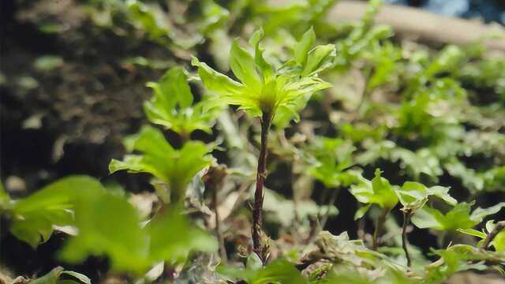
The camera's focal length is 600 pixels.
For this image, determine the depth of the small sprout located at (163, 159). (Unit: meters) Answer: Approximately 0.076 meters.
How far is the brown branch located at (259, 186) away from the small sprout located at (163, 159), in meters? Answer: I'd say 0.019 meters.
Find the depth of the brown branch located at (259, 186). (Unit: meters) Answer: 0.090 meters or so.
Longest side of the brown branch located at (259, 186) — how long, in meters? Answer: It's 0.022 meters long.
